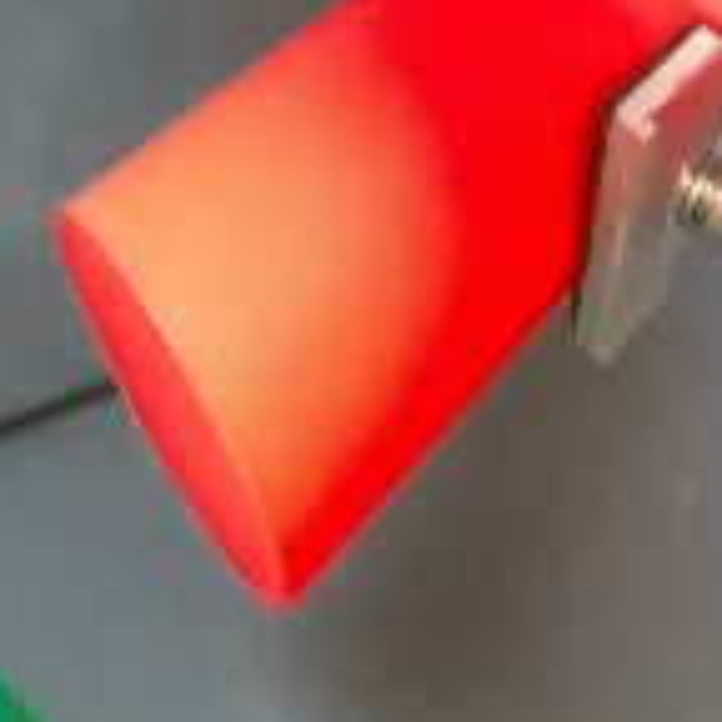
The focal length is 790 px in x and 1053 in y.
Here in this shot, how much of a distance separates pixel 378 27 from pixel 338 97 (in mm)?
14

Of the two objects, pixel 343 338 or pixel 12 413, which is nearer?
pixel 343 338

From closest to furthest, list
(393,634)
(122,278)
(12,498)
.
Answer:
(122,278), (393,634), (12,498)

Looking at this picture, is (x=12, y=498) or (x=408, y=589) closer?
(x=408, y=589)

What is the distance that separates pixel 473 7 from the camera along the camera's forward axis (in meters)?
0.123

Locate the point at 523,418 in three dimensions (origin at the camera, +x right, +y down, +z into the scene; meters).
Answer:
(0.052, 0.014, 0.246)

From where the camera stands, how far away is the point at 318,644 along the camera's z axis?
0.220 metres

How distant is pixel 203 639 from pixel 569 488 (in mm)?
111

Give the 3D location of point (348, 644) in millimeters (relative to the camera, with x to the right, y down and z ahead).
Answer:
(-3, 59, 219)

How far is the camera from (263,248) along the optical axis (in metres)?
0.104

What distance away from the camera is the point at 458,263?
11.5 cm

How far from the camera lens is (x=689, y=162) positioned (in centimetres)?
11.3

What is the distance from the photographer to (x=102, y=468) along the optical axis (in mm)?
252

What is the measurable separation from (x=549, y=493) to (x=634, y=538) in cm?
2.7

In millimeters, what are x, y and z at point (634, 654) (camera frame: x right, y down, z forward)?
(75, 61, 209)

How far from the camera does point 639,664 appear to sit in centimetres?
20.8

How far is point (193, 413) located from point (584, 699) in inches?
5.66

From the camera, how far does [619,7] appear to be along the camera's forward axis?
5.09 inches

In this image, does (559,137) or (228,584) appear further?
(228,584)

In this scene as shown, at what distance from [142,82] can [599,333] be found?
168 millimetres

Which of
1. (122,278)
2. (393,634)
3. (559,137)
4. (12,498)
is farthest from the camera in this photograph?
(12,498)

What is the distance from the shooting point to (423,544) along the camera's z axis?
23.0 centimetres

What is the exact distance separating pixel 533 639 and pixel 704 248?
130 mm
